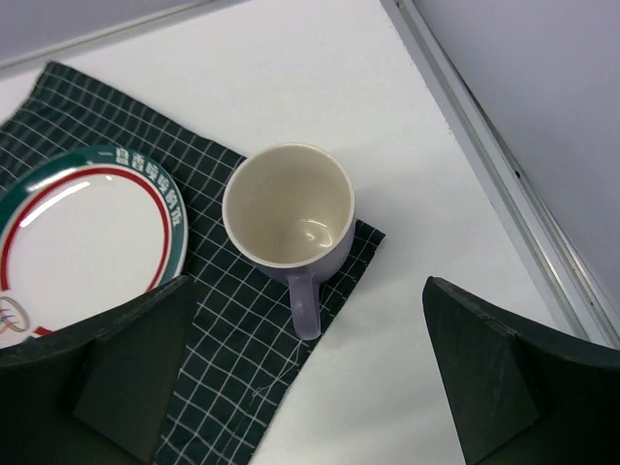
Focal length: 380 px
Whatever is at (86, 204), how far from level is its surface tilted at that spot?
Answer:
~1°.
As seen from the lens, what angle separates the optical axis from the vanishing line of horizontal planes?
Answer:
~69°.
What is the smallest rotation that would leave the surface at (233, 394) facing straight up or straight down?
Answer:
~5°.
